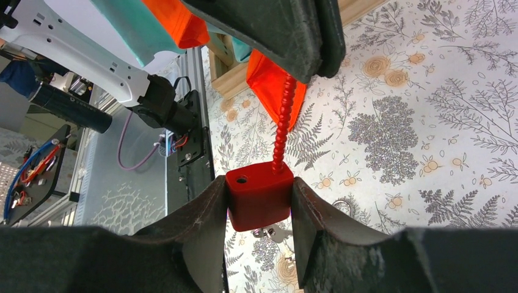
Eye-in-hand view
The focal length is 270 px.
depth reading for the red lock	13 cm.
